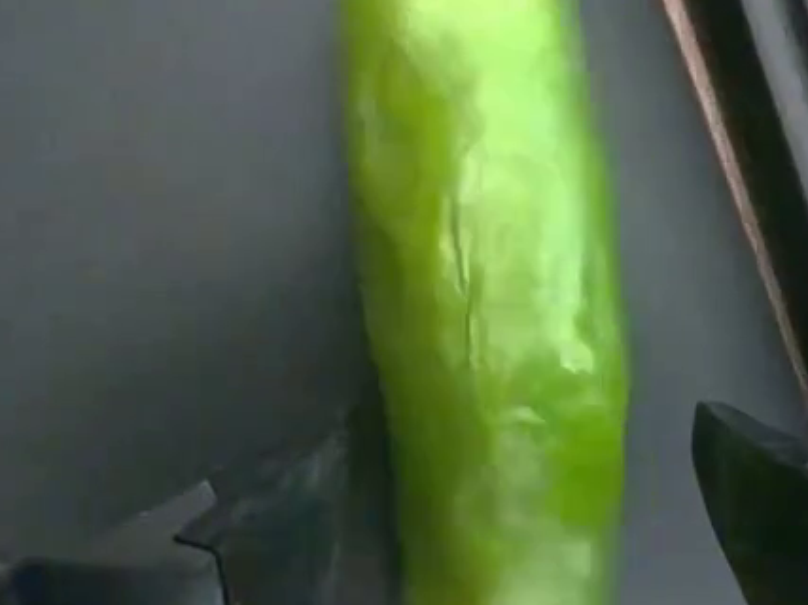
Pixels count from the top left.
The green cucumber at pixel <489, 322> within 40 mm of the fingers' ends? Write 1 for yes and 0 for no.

1

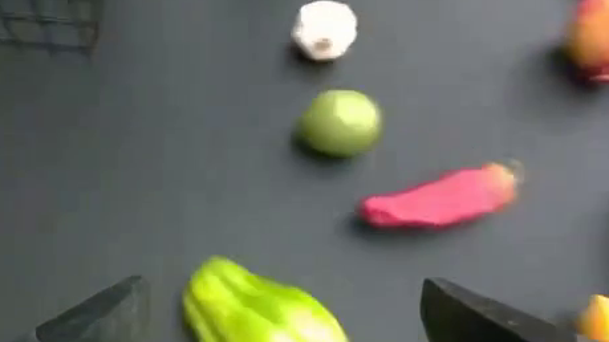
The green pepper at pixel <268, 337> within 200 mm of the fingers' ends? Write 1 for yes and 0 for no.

1

